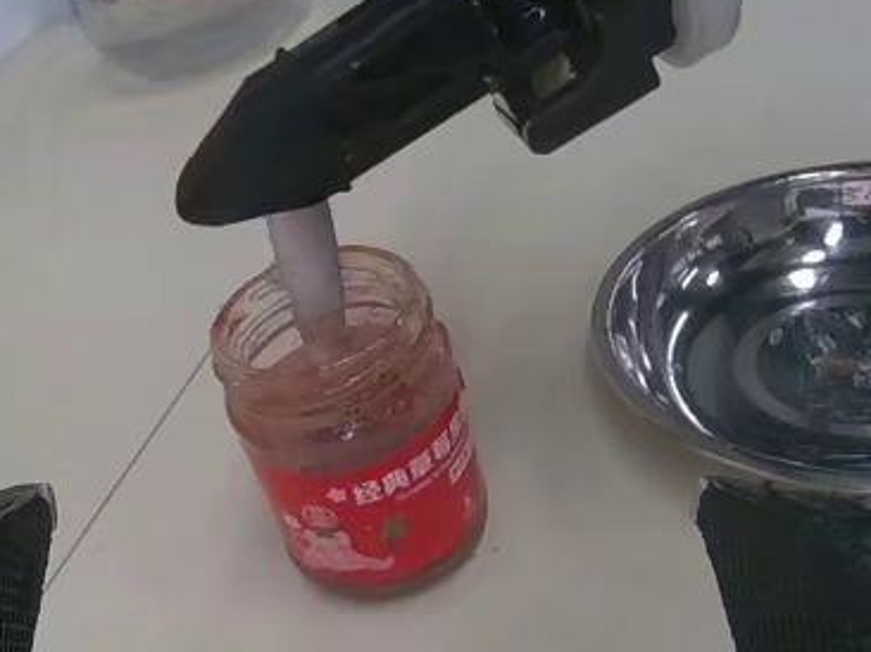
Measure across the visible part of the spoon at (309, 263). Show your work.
True span ≈ 3.5 cm
Edge pixels: (297, 209), (330, 358)
Apparent span = sqrt((330 - 297)^2 + (358 - 209)^2) = 153 px
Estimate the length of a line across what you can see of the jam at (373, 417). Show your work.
True span ≈ 5.5 cm
Edge pixels: (250, 459), (462, 388)
Apparent span = sqrt((462 - 250)^2 + (459 - 388)^2) = 224 px
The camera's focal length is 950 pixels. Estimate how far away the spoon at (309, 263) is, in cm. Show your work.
Depth = focal length * true span / apparent span = 950 * 3.5 / 153 = 21.7 cm
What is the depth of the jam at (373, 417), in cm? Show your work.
Depth = focal length * true span / apparent span = 950 * 5.5 / 224 = 23.3 cm
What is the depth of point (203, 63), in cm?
61.1
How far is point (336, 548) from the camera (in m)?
0.24
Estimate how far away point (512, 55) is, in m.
0.18
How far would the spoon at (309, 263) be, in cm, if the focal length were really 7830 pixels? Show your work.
Depth = focal length * true span / apparent span = 7830 * 3.5 / 153 = 179.1 cm
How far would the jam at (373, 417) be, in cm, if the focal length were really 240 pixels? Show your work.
Depth = focal length * true span / apparent span = 240 * 5.5 / 224 = 5.9 cm
